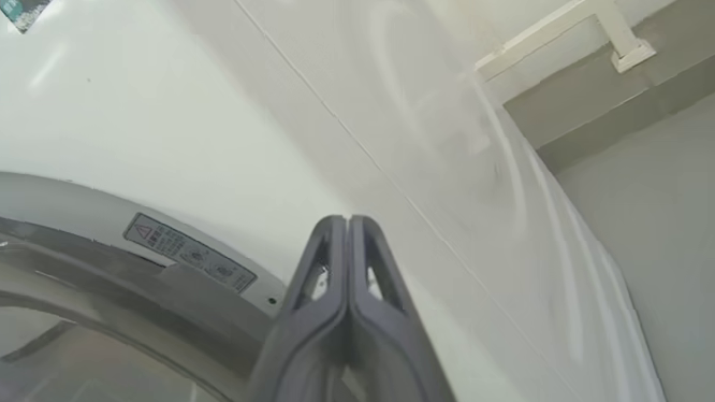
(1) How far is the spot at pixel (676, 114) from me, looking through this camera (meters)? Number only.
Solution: 0.967
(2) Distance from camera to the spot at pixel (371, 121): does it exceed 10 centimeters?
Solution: yep
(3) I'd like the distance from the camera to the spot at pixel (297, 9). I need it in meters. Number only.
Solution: 0.283
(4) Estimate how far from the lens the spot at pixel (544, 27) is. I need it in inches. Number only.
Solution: 40.6
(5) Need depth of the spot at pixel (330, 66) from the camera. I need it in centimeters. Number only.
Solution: 28.5
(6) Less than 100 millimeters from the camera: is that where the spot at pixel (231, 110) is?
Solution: nope
